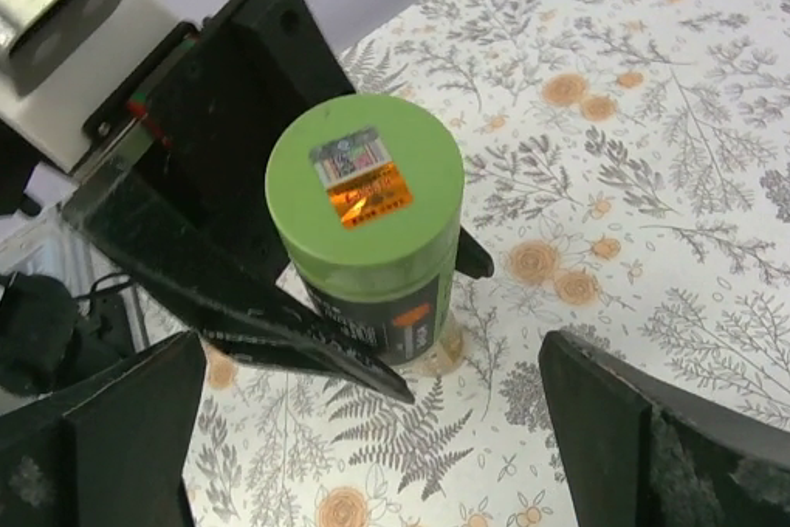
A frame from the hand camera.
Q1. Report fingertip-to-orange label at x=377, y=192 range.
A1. Approximately 3.8 centimeters

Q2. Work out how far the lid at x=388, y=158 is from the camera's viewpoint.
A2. Approximately 14.8 centimeters

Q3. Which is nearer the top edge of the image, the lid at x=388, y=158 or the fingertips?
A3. The lid at x=388, y=158

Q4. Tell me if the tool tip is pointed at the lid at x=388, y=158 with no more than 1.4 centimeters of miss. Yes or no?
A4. No

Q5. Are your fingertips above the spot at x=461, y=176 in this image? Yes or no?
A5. No

